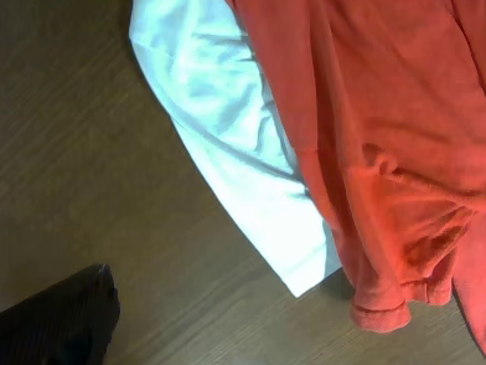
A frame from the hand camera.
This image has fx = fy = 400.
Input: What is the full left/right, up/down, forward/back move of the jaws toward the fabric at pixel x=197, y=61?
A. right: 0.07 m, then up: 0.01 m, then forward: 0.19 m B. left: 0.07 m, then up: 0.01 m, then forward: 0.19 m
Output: B
